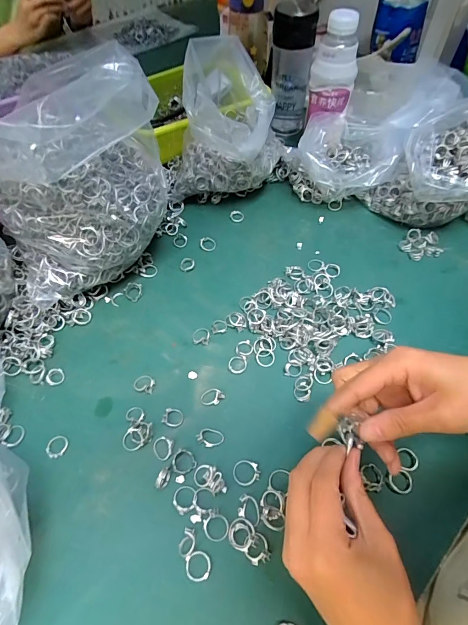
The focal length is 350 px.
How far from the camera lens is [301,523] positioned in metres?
0.204

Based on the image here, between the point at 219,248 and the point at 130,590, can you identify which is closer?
the point at 130,590

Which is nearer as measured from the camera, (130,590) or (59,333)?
(130,590)

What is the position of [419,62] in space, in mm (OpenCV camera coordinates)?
(359, -482, 682)

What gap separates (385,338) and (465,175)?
0.836ft

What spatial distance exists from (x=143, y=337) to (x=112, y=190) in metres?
0.169

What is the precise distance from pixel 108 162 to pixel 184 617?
1.395ft

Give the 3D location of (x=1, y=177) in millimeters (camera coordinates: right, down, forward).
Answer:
(-215, -125, 326)

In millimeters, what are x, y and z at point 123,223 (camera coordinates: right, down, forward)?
(-121, -97, 385)

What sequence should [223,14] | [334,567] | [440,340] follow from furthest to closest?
[223,14] → [440,340] → [334,567]

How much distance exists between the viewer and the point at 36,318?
0.404m

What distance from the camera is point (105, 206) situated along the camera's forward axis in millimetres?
363

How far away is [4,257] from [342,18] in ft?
1.746

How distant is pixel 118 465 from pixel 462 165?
54.9cm

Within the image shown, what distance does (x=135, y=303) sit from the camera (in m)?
0.452

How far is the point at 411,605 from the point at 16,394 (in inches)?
15.37

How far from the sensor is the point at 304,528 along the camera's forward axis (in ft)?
0.660

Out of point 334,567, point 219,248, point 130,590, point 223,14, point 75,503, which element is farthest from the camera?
point 223,14

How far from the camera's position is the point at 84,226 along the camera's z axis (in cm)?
36.8

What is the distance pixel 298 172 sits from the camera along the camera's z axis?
0.570m

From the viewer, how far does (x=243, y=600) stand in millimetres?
282

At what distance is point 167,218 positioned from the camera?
20.82 inches

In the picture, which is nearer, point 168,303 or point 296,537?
point 296,537
